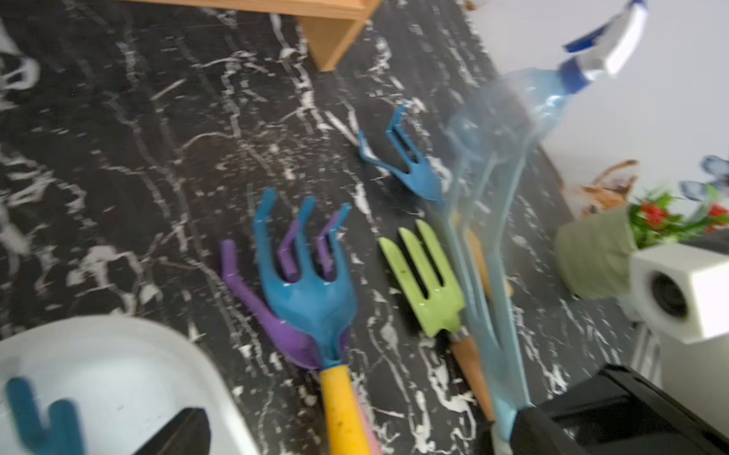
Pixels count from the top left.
**closer one? point [516, 13] / point [305, 367]**
I'd say point [305, 367].

**From this vantage point, how far off is point [62, 110]? I need it in centimetres.**
Approximately 19.7 cm.

**Relative to the camera, is point [22, 225] nearer than point [320, 261]?**
Yes

**How far does the camera sit from point [213, 272]? I need it in centimetres.**
Looks like 21.7 cm.

